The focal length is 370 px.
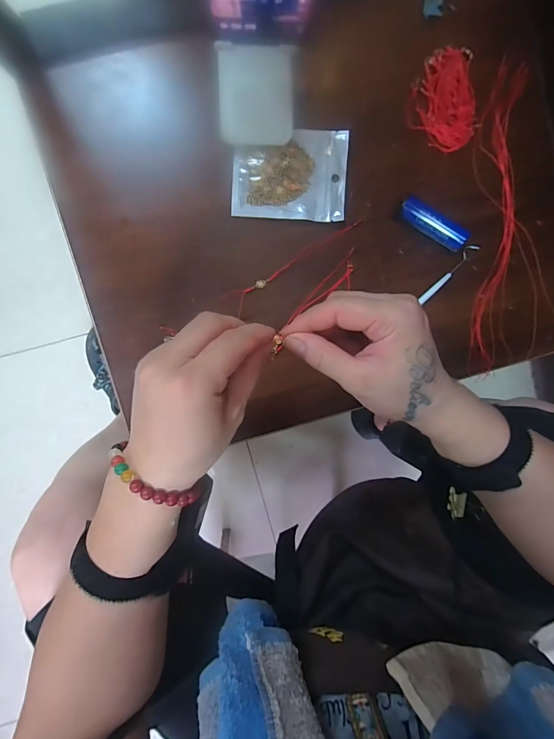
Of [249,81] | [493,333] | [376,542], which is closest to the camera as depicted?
[249,81]

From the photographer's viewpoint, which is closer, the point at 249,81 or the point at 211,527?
the point at 249,81

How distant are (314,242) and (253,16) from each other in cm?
17.1

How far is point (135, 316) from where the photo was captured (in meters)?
0.350

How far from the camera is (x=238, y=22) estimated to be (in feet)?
0.909

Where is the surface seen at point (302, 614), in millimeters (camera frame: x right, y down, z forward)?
(29, 272, 410)

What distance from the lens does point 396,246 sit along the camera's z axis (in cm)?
36.9

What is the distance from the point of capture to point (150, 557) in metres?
0.242

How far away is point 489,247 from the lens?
370 millimetres

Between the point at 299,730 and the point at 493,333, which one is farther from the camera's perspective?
the point at 493,333

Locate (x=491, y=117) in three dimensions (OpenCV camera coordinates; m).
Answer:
(0.209, -0.245, 0.359)

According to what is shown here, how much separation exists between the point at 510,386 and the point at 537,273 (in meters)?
0.542

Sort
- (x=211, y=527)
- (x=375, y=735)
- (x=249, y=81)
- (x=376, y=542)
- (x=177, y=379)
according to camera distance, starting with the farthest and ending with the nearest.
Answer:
1. (x=211, y=527)
2. (x=376, y=542)
3. (x=249, y=81)
4. (x=375, y=735)
5. (x=177, y=379)

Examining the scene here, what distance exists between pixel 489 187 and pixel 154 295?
34.6 cm

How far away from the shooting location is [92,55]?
1.065ft

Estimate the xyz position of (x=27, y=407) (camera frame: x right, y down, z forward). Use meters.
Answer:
(-0.497, 0.075, 0.734)

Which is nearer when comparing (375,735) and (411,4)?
(375,735)

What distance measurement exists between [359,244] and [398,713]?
376 millimetres

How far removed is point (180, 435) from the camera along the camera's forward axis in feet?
0.693

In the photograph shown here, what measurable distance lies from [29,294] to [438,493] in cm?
81.2

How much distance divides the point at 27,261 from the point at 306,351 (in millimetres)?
736

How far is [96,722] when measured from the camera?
241 mm

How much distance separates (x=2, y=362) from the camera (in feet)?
2.358
